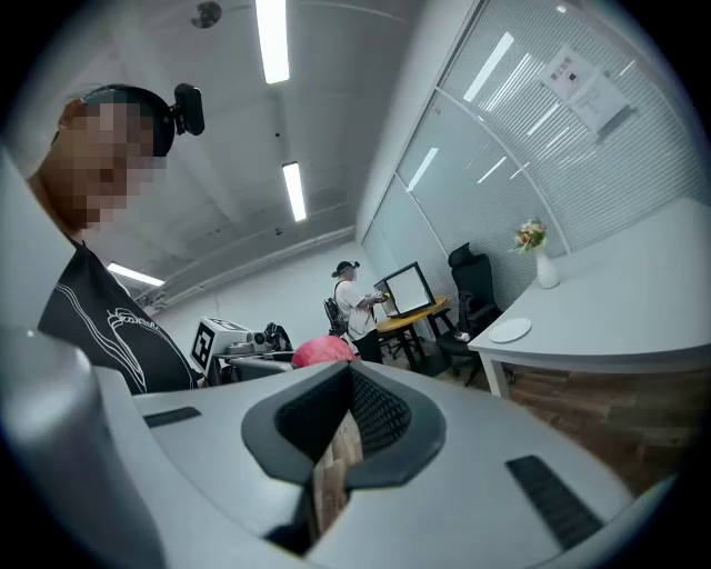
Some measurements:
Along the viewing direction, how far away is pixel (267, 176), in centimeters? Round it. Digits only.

267

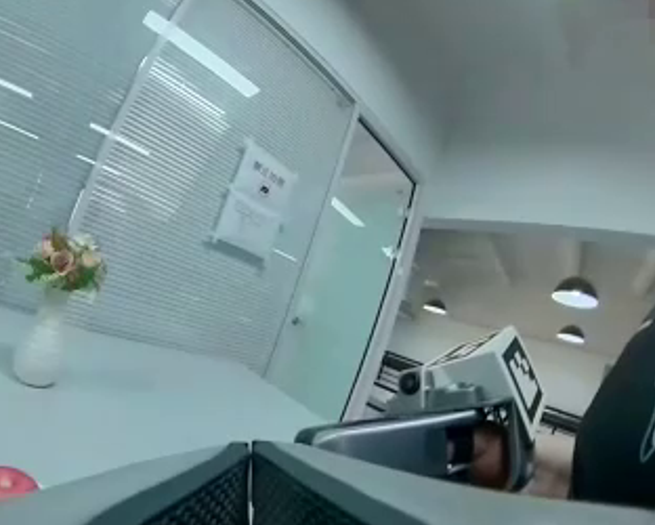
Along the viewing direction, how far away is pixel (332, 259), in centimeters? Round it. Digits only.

192

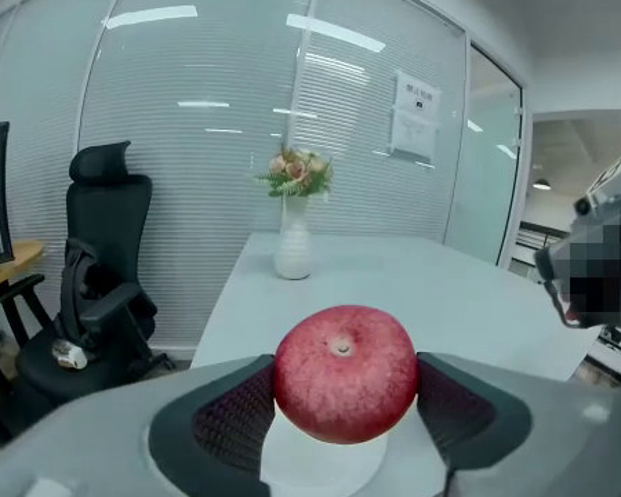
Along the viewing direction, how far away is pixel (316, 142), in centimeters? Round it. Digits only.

97

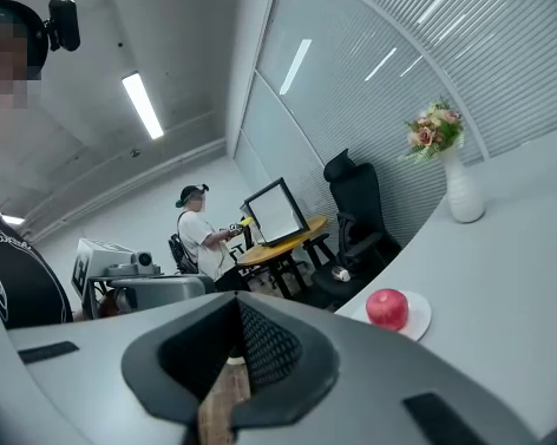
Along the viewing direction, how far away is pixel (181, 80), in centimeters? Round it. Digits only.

221

